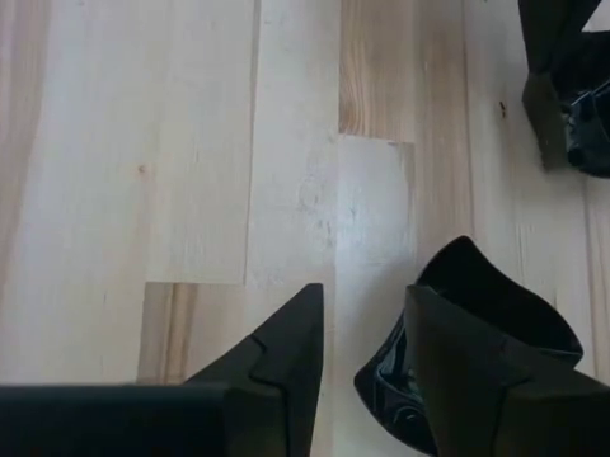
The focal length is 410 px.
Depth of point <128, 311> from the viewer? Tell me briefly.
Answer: 18.6 cm or so.
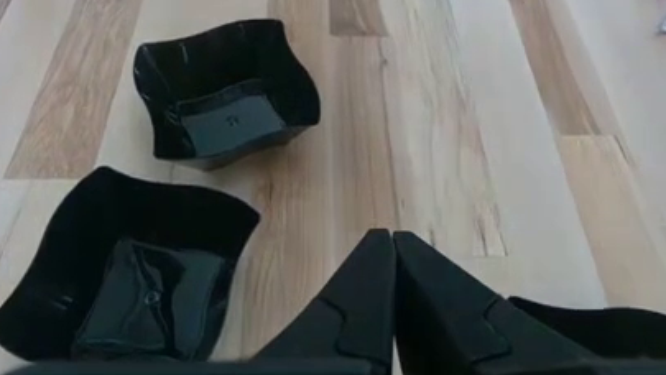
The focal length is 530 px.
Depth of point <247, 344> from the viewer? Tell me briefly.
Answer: 24.5 cm or so.
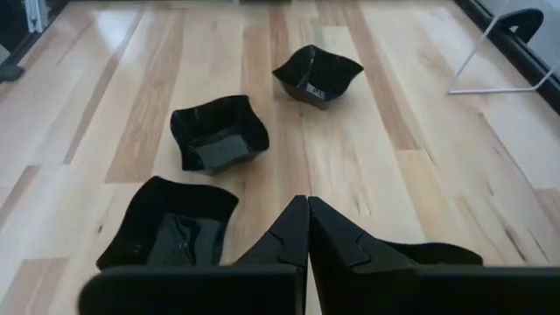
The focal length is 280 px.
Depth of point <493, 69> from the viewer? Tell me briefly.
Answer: 41.4 cm or so.
